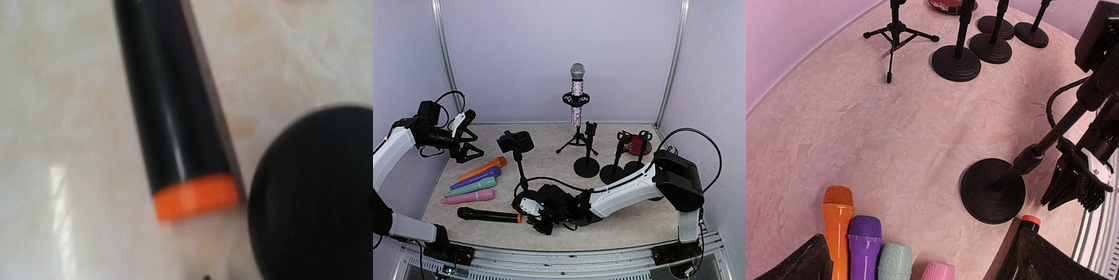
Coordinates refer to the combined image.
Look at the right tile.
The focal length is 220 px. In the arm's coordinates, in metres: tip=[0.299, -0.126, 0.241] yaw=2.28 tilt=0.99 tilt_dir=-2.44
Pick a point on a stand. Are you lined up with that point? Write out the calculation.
Stand: pixel (993, 190)
Where the gripper would land if lowered vertically: (921, 254)
Error right in the picture ≈ 0.115 m
Error up in the picture ≈ 0.092 m
Picture right, in the arm's axes = (cos(yaw), sin(yaw)) = (cos(2.28), sin(2.28)) = (-0.651, 0.759)
Picture up, in the arm's axes = (-sin(yaw), cos(yaw)) = (-0.759, -0.651)
Move = error right × picture right + error up × picture up = 0.115 × (-0.651, 0.759) + 0.092 × (-0.759, -0.651) = (-0.145, 0.027) m
Target = tip + move = (0.299, -0.126) + (-0.145, 0.027) = (0.154, -0.099) m
Distance to move = √((-0.145)² + 0.027²) = 0.147 m
Lined up (within 0.02 m)? 0.147 ≥ 0.02, so no
